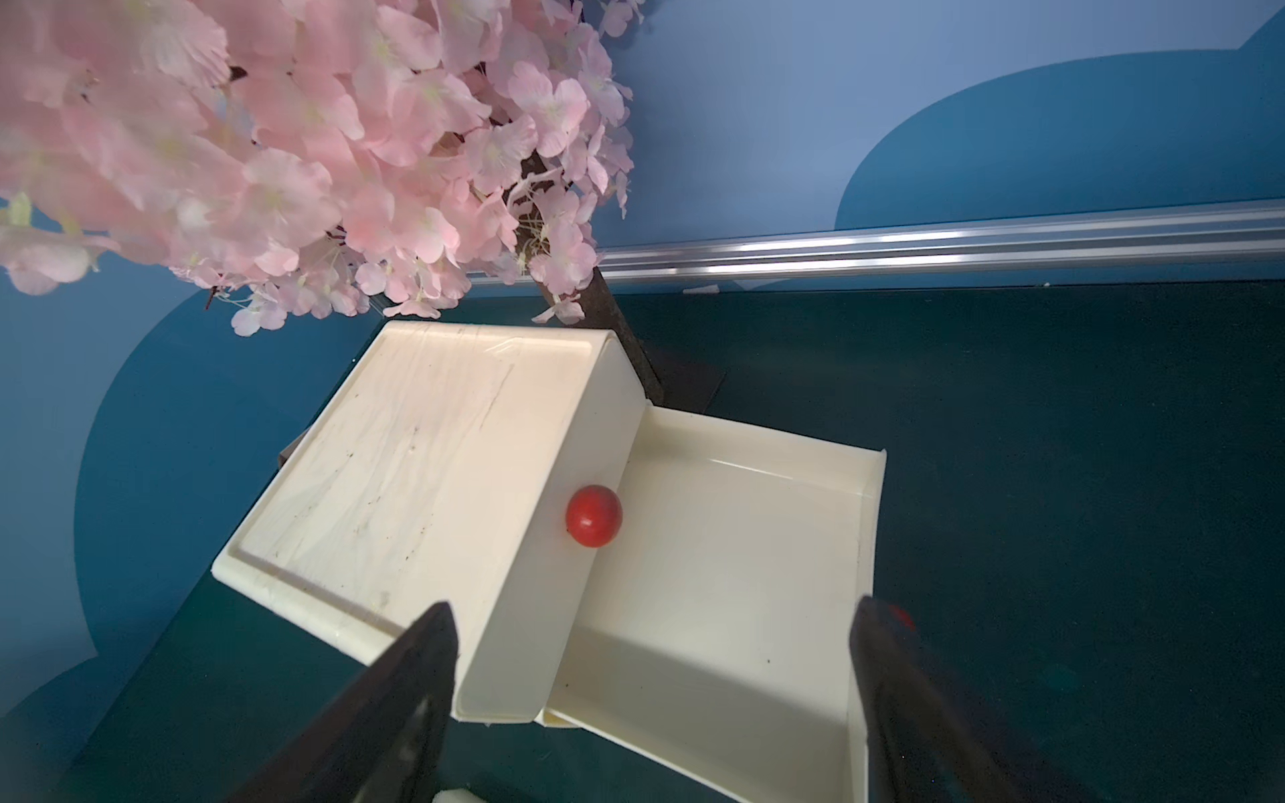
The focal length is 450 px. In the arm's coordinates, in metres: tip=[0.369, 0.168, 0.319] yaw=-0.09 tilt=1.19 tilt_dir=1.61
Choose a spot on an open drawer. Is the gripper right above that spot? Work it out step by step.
Open drawer: at (872, 500)
Going straight down, the gripper lands at: (779, 746)
Gap right in the picture ≈ 0.088 m
Gap up in the picture ≈ 0.107 m
Picture right, in the arm's axes = (cos(yaw), sin(yaw)) = (cos(-0.09), sin(-0.09)) = (0.996, -0.090)
Picture up, in the arm's axes = (-sin(yaw), cos(yaw)) = (0.090, 0.996)
Move = gap right * picture right + gap up * picture up = 0.088 * (0.996, -0.090) + 0.107 * (0.090, 0.996) = (0.097, 0.099) m
Goal = tip + move = (0.369, 0.168) + (0.097, 0.099) = (0.466, 0.267) m
Length of the move = sqrt(0.097^2 + 0.099^2) = 0.139 m
Lined up (within 0.02 m)? 0.139 >= 0.02, so no
